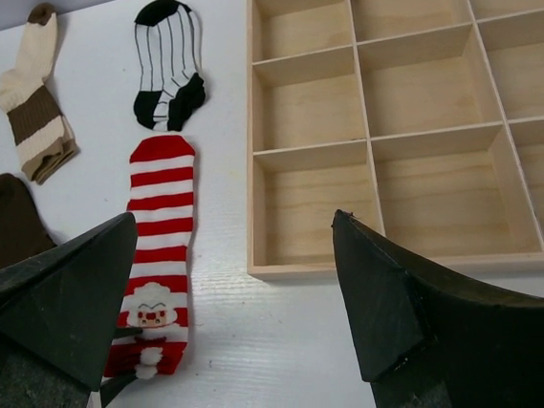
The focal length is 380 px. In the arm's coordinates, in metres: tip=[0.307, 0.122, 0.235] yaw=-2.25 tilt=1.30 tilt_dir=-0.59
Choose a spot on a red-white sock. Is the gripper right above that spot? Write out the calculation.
Red-white sock: at (154, 307)
Going straight down, the gripper lands at: (317, 290)
Error right in the picture: about -0.161 m
Error up in the picture: about -0.013 m
Picture right, in the arm's axes = (cos(yaw), sin(yaw)) = (cos(-2.25), sin(-2.25)) = (-0.628, -0.778)
Picture up, in the arm's axes = (-sin(yaw), cos(yaw)) = (0.778, -0.628)
Move = error right * picture right + error up * picture up = -0.161 * (-0.628, -0.778) + (-0.013) * (0.778, -0.628) = (0.091, 0.133) m
Goal = tip + move = (0.307, 0.122) + (0.091, 0.133) = (0.398, 0.255) m
Distance to move = sqrt(0.091^2 + 0.133^2) = 0.161 m
Lined up (within 0.02 m)? 0.161 >= 0.02, so no
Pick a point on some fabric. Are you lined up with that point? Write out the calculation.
Fabric: at (166, 30)
Going straight down, the gripper lands at: (317, 290)
Error right in the picture: about -0.178 m
Error up in the picture: about 0.347 m
Picture right, in the arm's axes = (cos(yaw), sin(yaw)) = (cos(-2.25), sin(-2.25)) = (-0.628, -0.778)
Picture up, in the arm's axes = (-sin(yaw), cos(yaw)) = (0.778, -0.628)
Move = error right * picture right + error up * picture up = -0.178 * (-0.628, -0.778) + 0.347 * (0.778, -0.628) = (0.382, -0.079) m
Goal = tip + move = (0.307, 0.122) + (0.382, -0.079) = (0.689, 0.043) m
Distance to move = sqrt(0.382^2 + (-0.079)^2) = 0.390 m
Lined up (within 0.02 m)? 0.390 >= 0.02, so no
